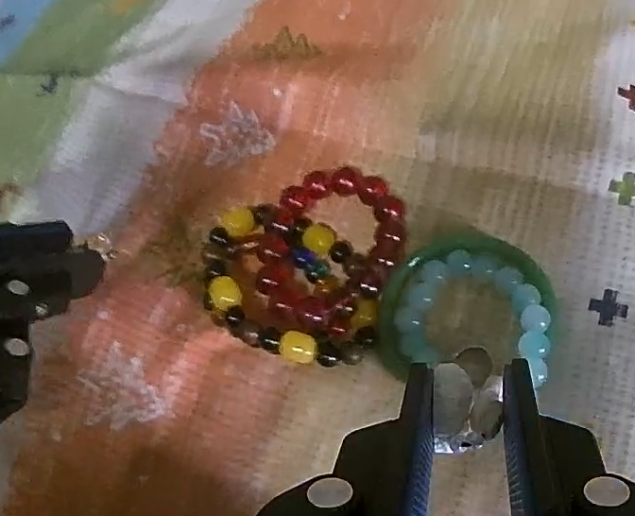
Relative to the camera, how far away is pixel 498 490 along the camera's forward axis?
199 millimetres

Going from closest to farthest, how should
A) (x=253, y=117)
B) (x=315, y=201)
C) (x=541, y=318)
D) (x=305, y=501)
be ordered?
(x=305, y=501), (x=541, y=318), (x=315, y=201), (x=253, y=117)

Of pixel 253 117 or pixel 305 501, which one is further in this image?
pixel 253 117

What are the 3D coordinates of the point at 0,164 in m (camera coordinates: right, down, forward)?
(-0.205, -0.055, 0.326)

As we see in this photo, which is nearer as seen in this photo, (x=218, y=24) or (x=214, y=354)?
(x=214, y=354)

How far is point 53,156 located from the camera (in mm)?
314

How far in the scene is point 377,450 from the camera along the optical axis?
92 mm

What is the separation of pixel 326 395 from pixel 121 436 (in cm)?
9.5

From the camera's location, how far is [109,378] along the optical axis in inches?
9.75

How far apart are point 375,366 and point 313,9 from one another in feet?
0.700

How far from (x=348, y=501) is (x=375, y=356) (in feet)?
0.519

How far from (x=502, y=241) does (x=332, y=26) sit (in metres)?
0.165

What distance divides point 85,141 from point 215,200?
0.325ft

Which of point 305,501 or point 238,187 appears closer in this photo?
point 305,501

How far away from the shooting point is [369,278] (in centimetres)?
24.1

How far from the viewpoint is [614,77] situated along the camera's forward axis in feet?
0.846

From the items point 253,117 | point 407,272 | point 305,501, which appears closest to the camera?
point 305,501

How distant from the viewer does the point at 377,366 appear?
23.1cm

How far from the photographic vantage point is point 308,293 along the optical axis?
252 mm

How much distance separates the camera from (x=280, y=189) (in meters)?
0.276

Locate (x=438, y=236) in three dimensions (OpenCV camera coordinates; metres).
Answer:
(0.052, -0.009, 0.247)

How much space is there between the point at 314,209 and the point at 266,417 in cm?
9.6

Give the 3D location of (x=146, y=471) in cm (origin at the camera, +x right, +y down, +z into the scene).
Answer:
(-7.7, 8.9, 23.2)
